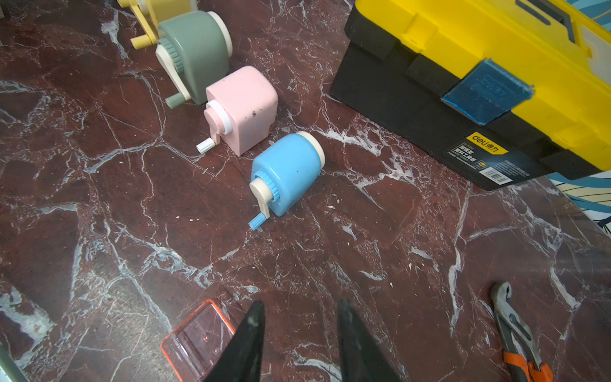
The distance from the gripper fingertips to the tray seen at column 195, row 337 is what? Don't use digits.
One hundred eighty-five millimetres
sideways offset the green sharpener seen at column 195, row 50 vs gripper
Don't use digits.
One hundred nineteen millimetres left
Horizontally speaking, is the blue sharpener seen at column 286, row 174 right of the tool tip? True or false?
False
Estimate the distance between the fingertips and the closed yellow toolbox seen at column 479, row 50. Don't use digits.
Two hundred ninety-three millimetres
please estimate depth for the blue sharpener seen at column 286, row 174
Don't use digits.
Two hundred eight millimetres
